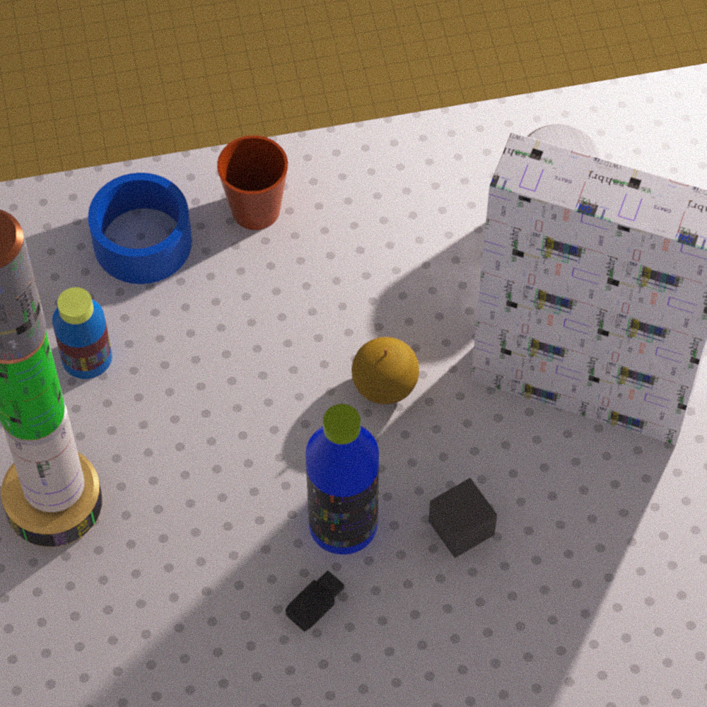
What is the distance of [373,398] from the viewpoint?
1.899 m

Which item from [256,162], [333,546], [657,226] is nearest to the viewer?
[657,226]

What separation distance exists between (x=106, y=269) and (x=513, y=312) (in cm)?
41.0

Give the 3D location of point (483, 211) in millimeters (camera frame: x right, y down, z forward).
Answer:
(124, -135, 2031)

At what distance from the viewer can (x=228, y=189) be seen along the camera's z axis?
1.961 meters

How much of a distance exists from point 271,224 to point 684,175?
39.8 centimetres

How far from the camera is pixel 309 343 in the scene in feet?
6.428

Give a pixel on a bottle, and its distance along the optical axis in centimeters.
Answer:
(342, 482), 173.6 centimeters

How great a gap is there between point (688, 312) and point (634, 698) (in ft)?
1.088

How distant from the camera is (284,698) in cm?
178.9

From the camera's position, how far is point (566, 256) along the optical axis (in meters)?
1.712

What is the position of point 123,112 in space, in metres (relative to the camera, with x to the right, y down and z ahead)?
(-0.343, -0.359, 3.190)

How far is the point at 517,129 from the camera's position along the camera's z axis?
2.078 meters

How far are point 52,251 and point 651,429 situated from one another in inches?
22.91

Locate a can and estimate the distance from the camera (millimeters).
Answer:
(31, 395), 1654 millimeters

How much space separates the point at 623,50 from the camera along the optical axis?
10.649 ft

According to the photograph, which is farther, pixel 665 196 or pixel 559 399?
pixel 559 399

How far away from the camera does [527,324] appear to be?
1821 millimetres

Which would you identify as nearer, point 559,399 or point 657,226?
point 657,226
